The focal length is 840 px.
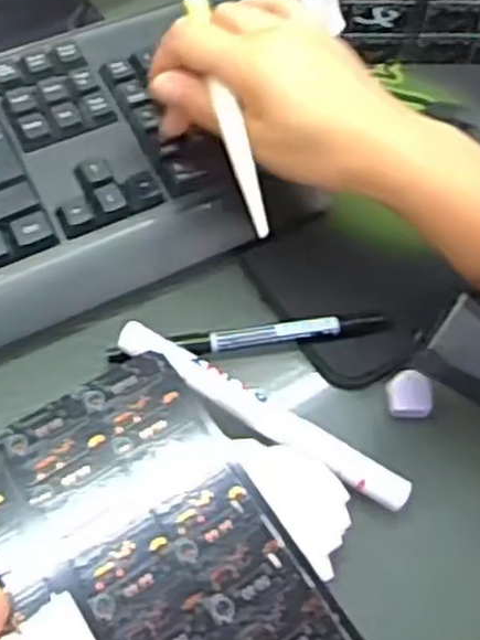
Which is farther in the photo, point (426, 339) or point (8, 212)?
point (8, 212)

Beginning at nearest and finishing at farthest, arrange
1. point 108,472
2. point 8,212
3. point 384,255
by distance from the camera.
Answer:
point 108,472 → point 8,212 → point 384,255

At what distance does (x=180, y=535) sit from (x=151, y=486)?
0.02 meters

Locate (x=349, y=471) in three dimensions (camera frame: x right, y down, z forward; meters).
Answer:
(0.047, 0.065, 0.398)

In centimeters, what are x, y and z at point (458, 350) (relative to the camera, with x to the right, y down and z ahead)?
(9.1, 1.1, 37.3)

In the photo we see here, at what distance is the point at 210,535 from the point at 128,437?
5.1 centimetres

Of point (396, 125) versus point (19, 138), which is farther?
point (19, 138)

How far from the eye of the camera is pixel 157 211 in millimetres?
439

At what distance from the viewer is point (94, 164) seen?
0.43 meters

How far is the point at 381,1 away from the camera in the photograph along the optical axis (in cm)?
50.8

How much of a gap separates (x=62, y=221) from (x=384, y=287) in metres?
0.17

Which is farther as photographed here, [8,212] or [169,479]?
[8,212]

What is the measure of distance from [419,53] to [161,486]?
1.107 feet

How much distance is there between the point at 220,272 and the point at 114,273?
5.7cm

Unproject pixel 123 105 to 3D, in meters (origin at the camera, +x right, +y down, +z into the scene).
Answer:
(-0.065, -0.120, 0.454)

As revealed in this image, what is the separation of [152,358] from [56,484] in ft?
0.23

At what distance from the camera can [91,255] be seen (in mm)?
424

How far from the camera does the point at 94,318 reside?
430 mm

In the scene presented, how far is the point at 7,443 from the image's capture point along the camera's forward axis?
35.9 cm

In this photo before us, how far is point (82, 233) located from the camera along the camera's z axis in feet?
1.40

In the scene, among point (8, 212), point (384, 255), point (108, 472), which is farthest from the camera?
point (384, 255)

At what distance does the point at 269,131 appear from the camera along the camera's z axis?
378 millimetres

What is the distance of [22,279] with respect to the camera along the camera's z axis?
40.8 cm
